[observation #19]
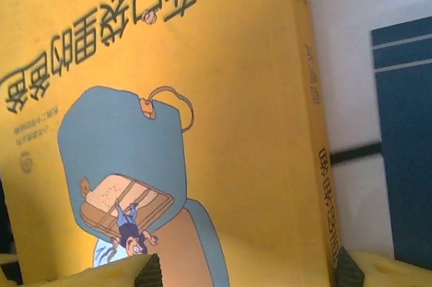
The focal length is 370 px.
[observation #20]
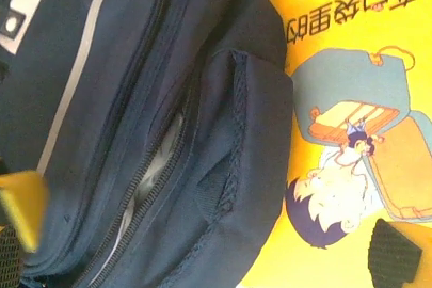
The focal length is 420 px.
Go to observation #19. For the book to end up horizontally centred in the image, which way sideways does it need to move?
Right
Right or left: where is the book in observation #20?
Right
